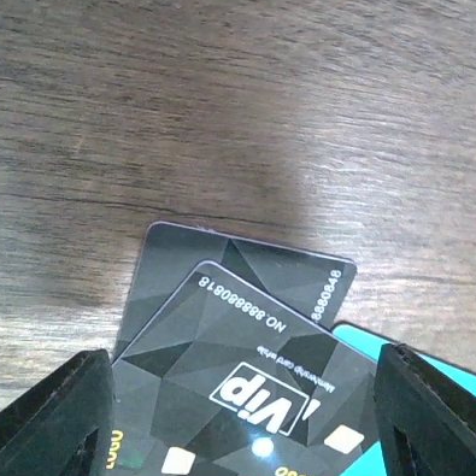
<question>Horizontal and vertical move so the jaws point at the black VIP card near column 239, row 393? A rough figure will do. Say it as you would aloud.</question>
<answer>zero centimetres left / three centimetres down</answer>
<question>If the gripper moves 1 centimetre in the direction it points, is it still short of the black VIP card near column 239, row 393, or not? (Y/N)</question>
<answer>Y</answer>
